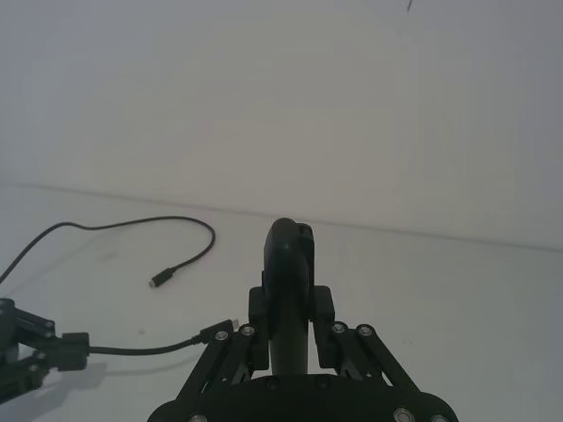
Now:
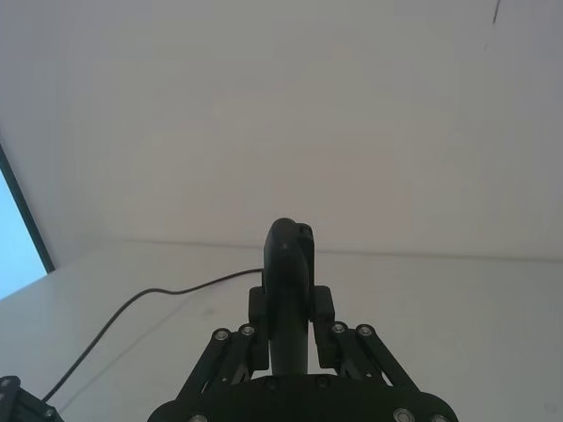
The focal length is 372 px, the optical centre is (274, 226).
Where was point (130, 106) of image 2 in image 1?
[51, 26]
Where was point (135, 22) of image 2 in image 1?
out of view
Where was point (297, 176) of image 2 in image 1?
[226, 127]
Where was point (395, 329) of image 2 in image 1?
hidden
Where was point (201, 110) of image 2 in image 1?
[133, 44]
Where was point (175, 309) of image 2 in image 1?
[83, 245]
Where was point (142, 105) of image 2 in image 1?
[66, 26]
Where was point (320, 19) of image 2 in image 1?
out of view
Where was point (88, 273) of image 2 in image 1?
out of view
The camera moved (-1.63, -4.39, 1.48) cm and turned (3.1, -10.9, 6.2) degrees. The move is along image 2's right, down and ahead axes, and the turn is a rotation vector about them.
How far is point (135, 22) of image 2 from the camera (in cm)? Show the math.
Match in image 1: out of view, so can't triangulate
Estimated depth ≈ 60.1 cm
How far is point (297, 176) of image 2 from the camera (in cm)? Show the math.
Match in image 1: (226, 127)
Lens distortion: small
Corrected for the turn = (226, 127) rotated by (-3.1, 10.9, -6.2) degrees = (288, 151)
Shift in y = 151 - 176 = -25 px
Pixels from centre = 151 - 226 = -75 px
Depth = (focal length · move down - pixels from centre · move ahead) / shift = (372 · (-4.39) - (-75) · 1.48) / (-25) = (-1633.08 - (-111)) / (-25) = -1522.08 / (-25) = 60.9 cm
